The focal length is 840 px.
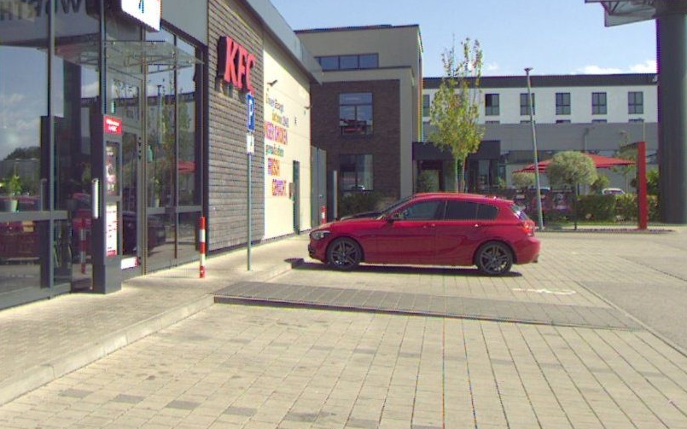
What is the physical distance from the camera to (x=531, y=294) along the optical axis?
1240 cm

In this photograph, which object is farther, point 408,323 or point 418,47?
point 418,47

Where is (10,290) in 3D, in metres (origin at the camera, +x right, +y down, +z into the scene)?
(-3.68, 0.83, 8.92)

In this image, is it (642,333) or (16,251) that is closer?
(642,333)

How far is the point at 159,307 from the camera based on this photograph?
896 centimetres

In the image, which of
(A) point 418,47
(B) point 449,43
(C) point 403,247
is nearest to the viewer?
(C) point 403,247

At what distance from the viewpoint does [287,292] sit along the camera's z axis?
10.8m

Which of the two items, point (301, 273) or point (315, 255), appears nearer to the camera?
point (301, 273)

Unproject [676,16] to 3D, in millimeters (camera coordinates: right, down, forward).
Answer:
(14150, -8343, 39564)

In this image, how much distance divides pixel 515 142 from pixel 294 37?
120 ft

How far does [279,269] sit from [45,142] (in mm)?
5897

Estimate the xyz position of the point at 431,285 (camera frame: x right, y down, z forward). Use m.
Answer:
(1.27, 1.02, 13.28)

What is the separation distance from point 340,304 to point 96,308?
124 inches

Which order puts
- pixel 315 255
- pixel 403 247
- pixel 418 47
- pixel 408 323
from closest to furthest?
pixel 408 323
pixel 403 247
pixel 315 255
pixel 418 47

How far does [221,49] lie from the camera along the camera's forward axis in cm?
1721

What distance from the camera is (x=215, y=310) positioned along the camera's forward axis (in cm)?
967

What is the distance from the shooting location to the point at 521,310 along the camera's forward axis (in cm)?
1066

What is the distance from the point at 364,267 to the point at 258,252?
98.3 inches

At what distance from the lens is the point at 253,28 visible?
20.7 meters

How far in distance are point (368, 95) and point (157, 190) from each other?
441 inches

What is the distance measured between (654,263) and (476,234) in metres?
4.54

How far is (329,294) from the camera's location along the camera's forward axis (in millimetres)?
10931

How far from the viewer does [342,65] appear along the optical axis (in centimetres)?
4123
